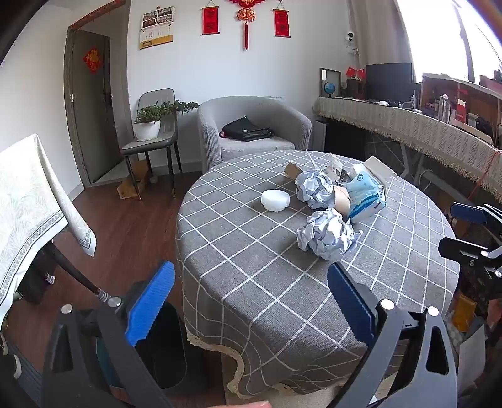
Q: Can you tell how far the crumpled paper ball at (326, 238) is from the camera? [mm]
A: about 172 millimeters
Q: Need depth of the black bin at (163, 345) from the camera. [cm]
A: about 48.2 centimeters
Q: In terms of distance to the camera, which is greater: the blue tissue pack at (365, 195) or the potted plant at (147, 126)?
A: the potted plant
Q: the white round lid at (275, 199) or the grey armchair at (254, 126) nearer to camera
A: the white round lid
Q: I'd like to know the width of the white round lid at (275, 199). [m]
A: about 0.040 meters
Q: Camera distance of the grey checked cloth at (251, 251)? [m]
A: about 0.196 meters
